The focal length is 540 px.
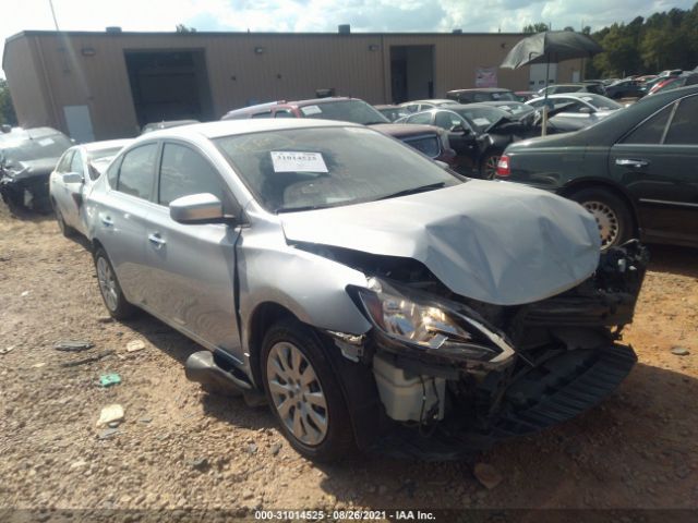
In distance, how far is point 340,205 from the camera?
294cm

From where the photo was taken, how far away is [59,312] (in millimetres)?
5434

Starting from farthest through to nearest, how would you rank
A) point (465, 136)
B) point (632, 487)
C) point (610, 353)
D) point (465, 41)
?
point (465, 41), point (465, 136), point (610, 353), point (632, 487)

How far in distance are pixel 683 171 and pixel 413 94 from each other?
32.2 m

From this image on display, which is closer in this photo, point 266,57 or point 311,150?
point 311,150

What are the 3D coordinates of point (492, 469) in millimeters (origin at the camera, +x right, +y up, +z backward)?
(688, -997, -2598)

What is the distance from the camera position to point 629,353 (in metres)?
2.89

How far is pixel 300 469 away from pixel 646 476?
1640mm

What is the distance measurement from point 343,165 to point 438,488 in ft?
6.24

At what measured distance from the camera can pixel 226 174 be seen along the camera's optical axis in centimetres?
306

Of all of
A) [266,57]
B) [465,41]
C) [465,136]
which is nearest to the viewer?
[465,136]

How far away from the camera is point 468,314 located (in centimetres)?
222

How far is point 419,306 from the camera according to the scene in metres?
2.22

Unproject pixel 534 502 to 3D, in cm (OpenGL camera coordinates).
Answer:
(82, -107, -239)

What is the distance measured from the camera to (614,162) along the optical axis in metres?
4.96

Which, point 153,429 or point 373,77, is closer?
point 153,429

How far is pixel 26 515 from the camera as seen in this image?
2.65m

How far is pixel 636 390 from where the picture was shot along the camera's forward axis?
3.13 metres

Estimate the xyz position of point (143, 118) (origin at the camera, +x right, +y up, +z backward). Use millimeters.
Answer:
(-11213, 7822, -29516)

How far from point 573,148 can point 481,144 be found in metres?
4.55

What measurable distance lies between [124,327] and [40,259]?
3.89 m

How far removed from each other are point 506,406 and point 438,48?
32.6 metres

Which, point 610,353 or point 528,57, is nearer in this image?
point 610,353
